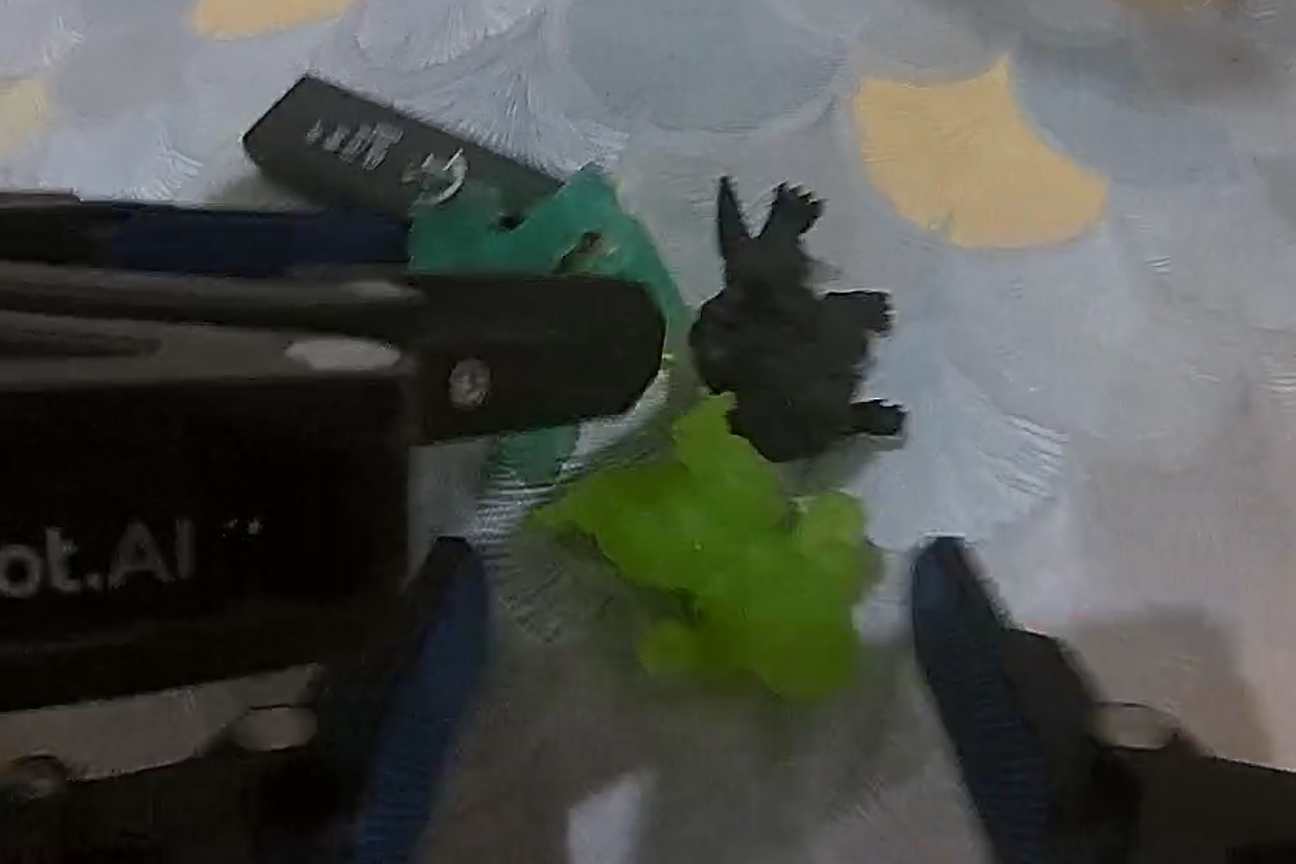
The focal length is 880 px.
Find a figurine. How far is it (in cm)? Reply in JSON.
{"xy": [787, 346], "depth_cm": 13.2}
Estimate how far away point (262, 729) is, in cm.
7.0
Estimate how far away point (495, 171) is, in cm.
15.4
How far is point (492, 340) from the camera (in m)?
0.09
